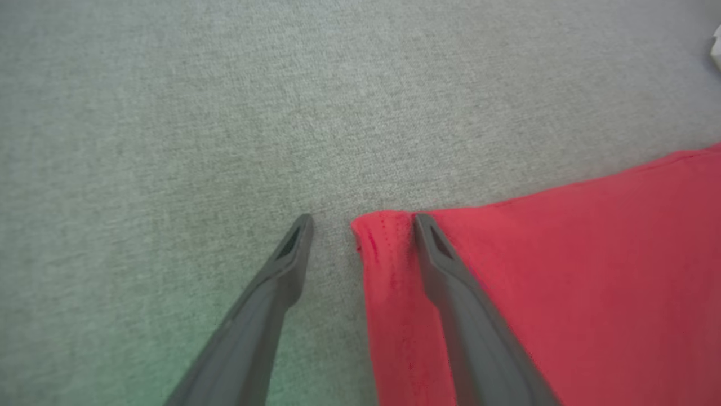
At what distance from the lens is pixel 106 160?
0.090m

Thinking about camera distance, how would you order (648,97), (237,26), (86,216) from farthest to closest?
(648,97)
(237,26)
(86,216)

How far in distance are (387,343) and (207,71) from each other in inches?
4.76

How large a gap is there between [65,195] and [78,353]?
50mm

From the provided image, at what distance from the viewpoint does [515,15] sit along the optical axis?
14.6cm

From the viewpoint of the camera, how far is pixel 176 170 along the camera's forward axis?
9.3cm

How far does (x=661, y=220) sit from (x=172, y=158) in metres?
0.205

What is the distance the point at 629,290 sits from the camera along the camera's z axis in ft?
0.348

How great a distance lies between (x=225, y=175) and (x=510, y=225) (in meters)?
0.108

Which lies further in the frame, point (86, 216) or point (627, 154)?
point (627, 154)

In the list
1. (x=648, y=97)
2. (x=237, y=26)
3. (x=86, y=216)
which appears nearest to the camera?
(x=86, y=216)

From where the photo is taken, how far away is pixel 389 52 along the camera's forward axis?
4.79 inches

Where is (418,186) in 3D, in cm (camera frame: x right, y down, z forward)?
(2.2, -1.1, 10.6)

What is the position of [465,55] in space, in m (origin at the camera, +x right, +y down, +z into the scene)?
(0.049, -0.076, 0.129)

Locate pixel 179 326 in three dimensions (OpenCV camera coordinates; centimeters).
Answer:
(-5.6, 3.4, 8.1)

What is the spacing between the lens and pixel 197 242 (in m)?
0.088

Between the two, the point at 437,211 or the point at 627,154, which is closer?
the point at 437,211

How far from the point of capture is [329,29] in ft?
0.395

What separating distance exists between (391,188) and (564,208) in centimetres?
7.4

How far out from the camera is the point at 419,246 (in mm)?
93

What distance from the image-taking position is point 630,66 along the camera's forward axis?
152 millimetres

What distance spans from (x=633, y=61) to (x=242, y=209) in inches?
9.09

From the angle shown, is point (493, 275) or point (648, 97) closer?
point (493, 275)
